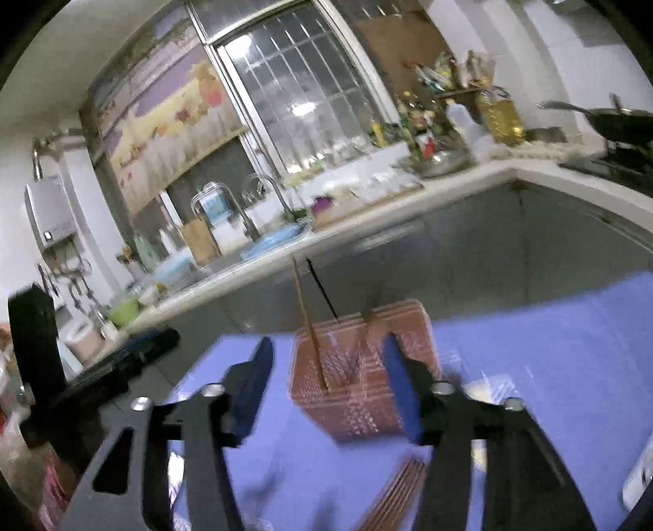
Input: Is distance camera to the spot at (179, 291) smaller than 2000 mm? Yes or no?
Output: yes
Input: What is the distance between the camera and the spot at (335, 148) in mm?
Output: about 1151 mm
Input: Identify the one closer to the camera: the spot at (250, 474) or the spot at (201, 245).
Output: the spot at (250, 474)
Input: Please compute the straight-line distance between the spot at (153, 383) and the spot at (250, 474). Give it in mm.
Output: about 1187 mm
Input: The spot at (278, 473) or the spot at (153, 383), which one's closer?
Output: the spot at (278, 473)
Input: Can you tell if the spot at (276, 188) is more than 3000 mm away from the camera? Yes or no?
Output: no
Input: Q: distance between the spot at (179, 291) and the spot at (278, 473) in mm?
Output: about 1045 mm
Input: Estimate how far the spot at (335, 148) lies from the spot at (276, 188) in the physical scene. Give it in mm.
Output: about 349 mm
